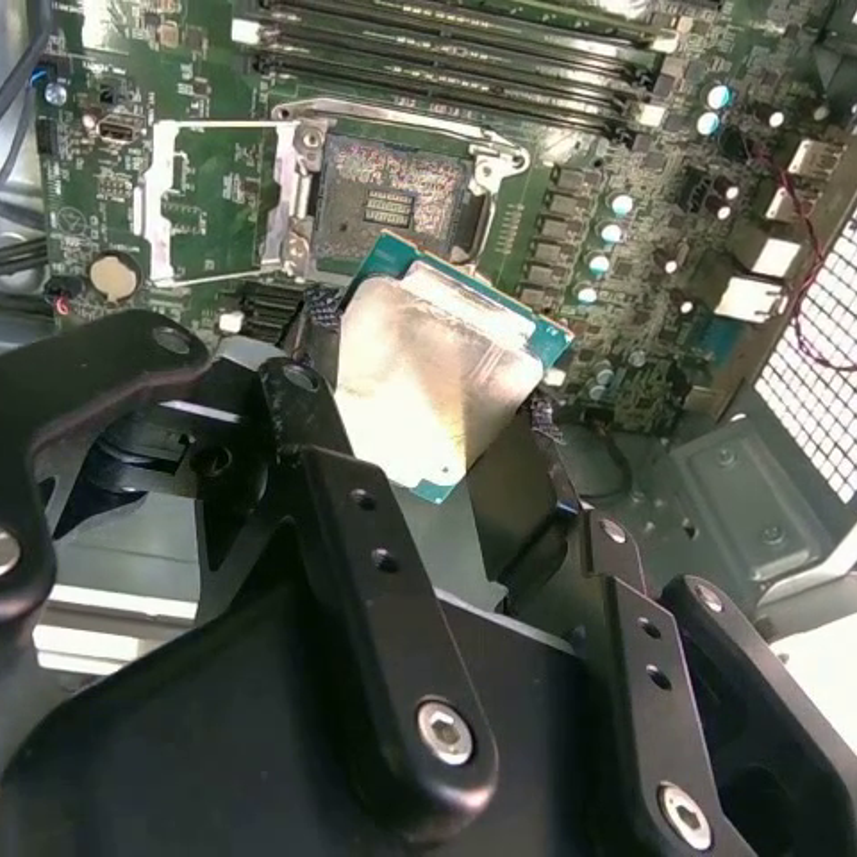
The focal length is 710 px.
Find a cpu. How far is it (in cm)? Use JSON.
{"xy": [438, 384], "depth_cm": 14.3}
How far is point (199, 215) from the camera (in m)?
0.30
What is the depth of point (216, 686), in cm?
6.4
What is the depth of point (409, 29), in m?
0.25
